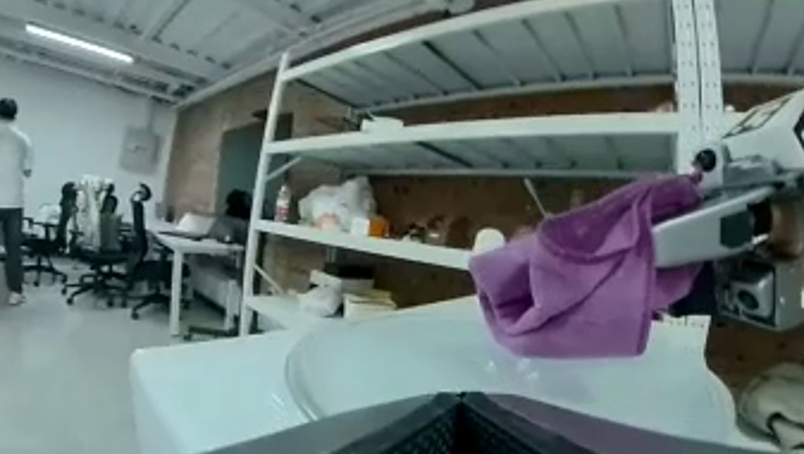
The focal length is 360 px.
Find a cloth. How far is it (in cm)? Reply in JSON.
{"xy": [580, 290], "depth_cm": 16.1}
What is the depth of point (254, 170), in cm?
255.2
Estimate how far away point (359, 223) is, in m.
1.467
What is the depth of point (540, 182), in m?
1.719
